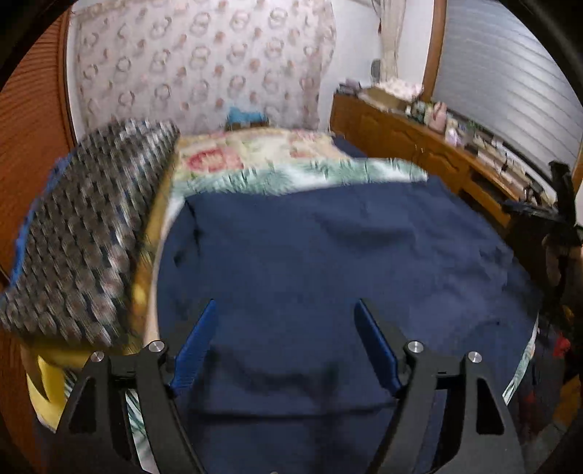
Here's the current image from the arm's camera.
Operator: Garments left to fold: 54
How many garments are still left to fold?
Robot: There are 54 garments left to fold.
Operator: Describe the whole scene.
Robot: A dark navy cloth or garment is spread out over a bed with floral and leafy bedding, with two blue-tipped gripper fingers in front of it. A dark patterned panel stands on the left, a patterned curtain hangs at the back, and a wooden surface with small items on it runs along the right.
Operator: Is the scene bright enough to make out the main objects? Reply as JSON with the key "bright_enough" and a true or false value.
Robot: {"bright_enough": true}
Operator: what is distance of the dark navy garment seen at (328, 262) to the camera
Robot: 8.5 inches
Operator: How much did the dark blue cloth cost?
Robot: Can't tell from the photo.
